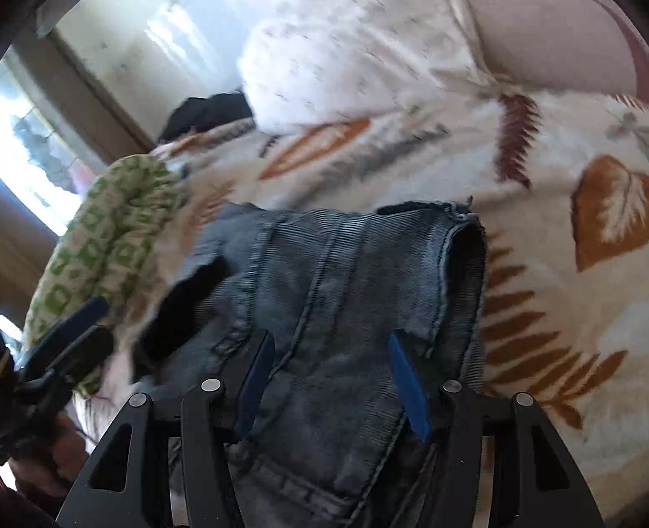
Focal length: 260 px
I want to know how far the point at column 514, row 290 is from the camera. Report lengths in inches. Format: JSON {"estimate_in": 5.2}
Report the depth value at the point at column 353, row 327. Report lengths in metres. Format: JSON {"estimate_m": 0.118}
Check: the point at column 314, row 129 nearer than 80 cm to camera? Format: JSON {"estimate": true}
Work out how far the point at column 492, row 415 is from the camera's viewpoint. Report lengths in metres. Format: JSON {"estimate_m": 0.058}
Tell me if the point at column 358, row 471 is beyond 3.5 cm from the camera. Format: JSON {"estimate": true}
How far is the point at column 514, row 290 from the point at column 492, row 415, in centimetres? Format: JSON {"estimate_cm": 10.4}
